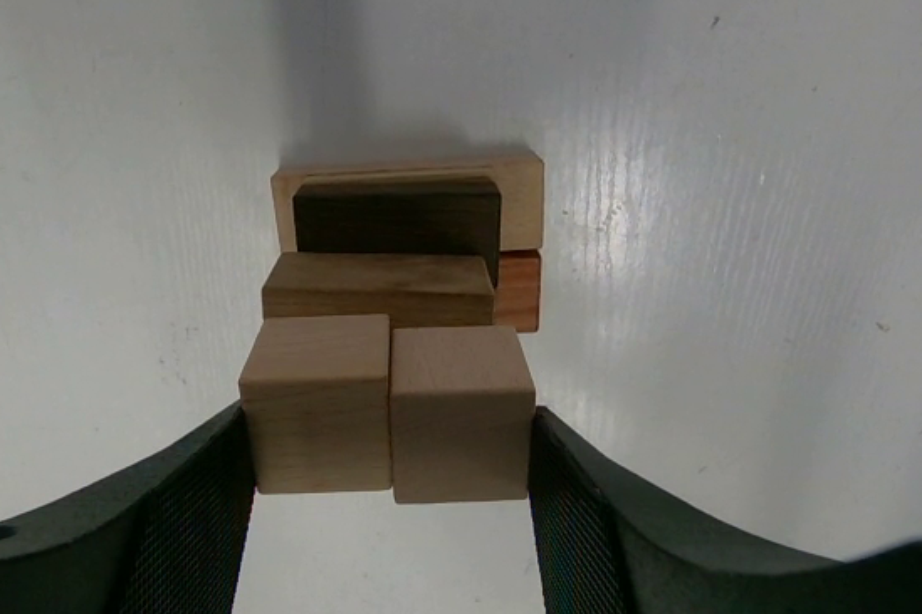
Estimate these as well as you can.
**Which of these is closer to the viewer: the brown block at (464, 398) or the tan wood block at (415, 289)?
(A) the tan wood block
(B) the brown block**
(B) the brown block

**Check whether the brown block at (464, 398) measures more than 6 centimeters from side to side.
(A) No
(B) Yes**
(A) No

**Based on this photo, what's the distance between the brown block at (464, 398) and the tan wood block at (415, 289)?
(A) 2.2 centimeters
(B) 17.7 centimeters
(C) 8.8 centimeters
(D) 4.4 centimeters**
(D) 4.4 centimeters

